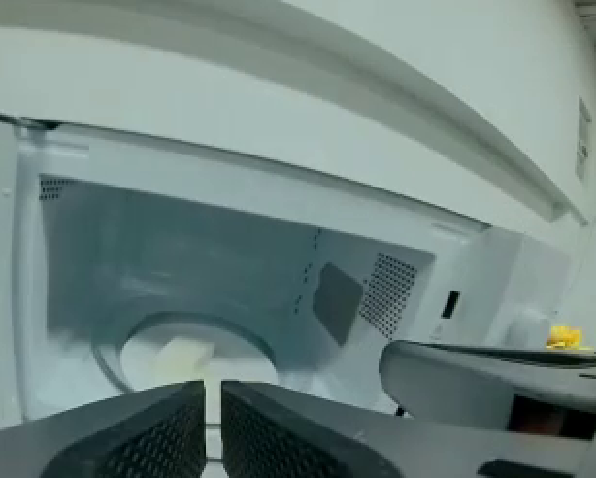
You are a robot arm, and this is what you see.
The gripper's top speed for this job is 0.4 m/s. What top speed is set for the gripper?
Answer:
0.4 m/s
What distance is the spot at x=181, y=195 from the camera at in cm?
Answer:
about 16 cm
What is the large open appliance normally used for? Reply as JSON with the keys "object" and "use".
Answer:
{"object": "microwave", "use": "heating food"}
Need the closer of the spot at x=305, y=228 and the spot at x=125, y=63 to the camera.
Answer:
the spot at x=125, y=63
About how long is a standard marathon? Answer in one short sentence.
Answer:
A standard marathon is about 42.2 kilometres long.
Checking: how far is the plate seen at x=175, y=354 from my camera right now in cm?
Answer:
about 28 cm
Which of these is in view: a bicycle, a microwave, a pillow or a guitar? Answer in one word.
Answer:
Microwave
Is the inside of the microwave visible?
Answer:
Yes, the inside of the microwave can be seen.
